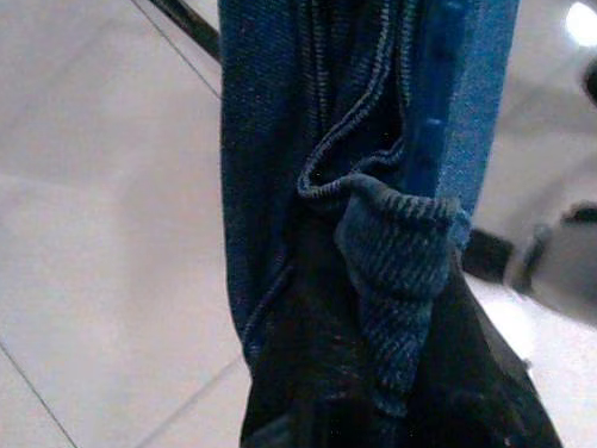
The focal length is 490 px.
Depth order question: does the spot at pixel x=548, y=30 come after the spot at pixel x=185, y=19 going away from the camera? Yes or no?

No.

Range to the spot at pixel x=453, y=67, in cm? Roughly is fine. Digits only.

7

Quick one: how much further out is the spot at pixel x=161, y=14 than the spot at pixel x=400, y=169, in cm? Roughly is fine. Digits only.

75

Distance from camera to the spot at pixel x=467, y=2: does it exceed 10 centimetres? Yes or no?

No.

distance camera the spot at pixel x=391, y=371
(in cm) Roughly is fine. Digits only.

6

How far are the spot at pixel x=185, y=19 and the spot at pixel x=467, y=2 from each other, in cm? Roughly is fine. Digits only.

81

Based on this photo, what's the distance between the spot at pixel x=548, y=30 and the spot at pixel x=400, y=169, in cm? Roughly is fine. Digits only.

72

